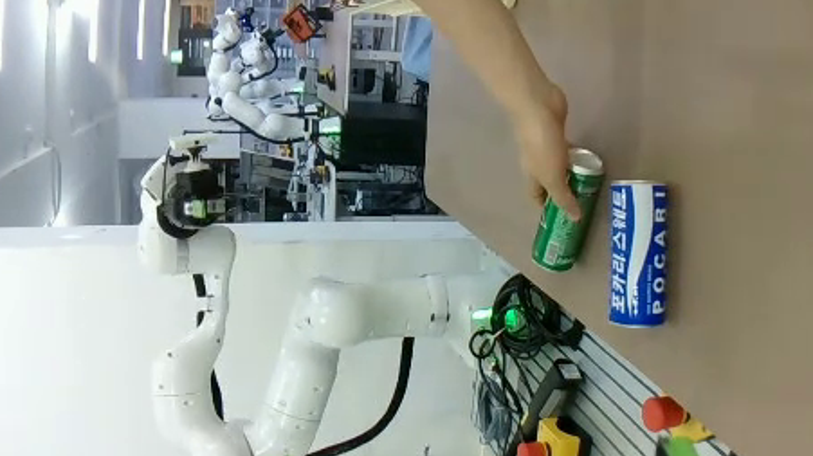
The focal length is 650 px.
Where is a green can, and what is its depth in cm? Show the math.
Location: (561, 237)
Edge pixels: (549, 270), (588, 150)
Size in the image = sqrt((588 - 549)^2 + (270 - 150)^2) = 126 px
Real size ≈ 14.1 cm
Distance from the camera = focal length * real size / size in the image = 650 * 14.1 / 126 = 72.7 cm
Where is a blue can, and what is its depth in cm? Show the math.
Location: (640, 204)
Edge pixels: (638, 327), (640, 183)
Size in the image = sqrt((640 - 638)^2 + (327 - 183)^2) = 144 px
Real size ≈ 13.0 cm
Distance from the camera = focal length * real size / size in the image = 650 * 13.0 / 144 = 58.7 cm
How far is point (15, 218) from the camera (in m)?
3.12
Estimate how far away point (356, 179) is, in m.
3.54
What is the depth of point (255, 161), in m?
3.93
